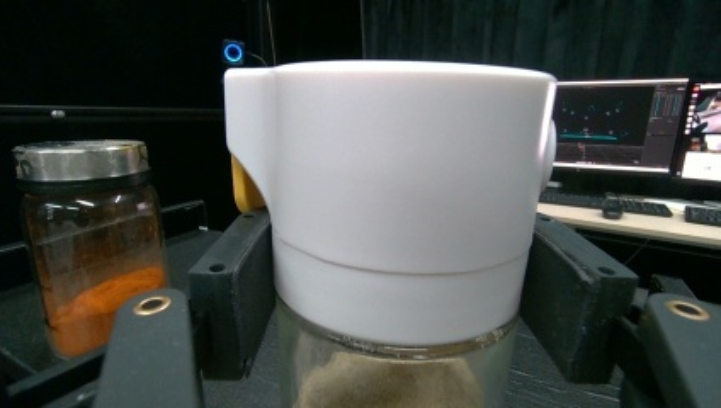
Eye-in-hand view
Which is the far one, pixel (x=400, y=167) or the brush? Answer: I can't spot any brush.
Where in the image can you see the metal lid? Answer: (x=82, y=162)
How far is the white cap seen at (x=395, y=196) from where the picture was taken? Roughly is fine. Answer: approximately 6cm
